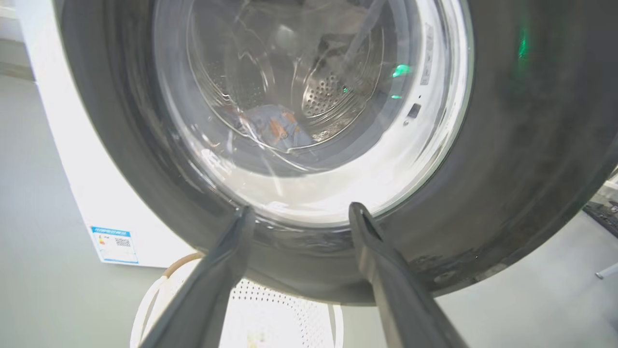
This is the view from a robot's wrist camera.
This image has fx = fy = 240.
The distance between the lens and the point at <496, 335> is 56.8 centimeters.
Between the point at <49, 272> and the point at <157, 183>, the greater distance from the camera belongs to the point at <49, 272>.
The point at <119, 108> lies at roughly 24.8 centimeters from the camera.
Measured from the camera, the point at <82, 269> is 45.5 centimeters away.
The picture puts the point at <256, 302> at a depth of 49.0 centimeters.
